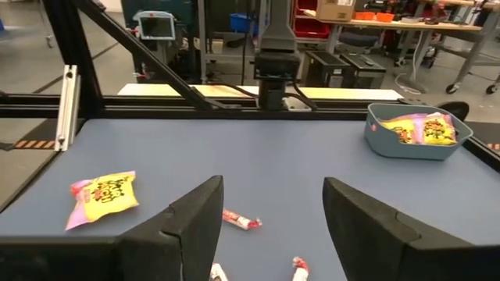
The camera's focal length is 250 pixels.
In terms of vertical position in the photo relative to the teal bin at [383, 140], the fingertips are further down.
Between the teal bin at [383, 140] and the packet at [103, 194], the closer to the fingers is the packet.
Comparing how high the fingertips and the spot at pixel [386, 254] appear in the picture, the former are higher.
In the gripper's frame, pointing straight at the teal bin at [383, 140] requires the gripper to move down.
